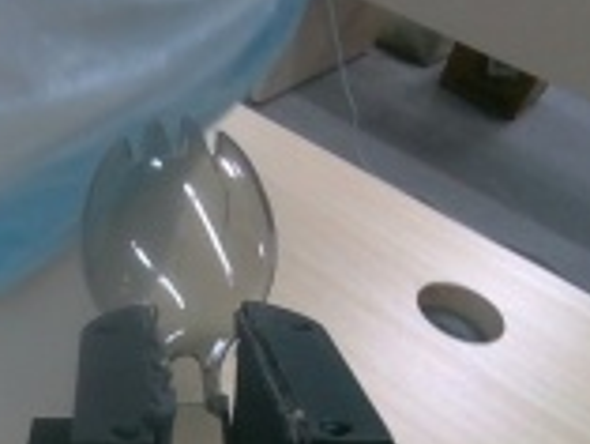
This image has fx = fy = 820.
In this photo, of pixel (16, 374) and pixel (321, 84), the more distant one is pixel (321, 84).
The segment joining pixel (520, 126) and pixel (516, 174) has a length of 0.25 m.
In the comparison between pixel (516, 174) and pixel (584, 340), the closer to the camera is pixel (584, 340).
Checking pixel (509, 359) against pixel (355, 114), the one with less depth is pixel (509, 359).
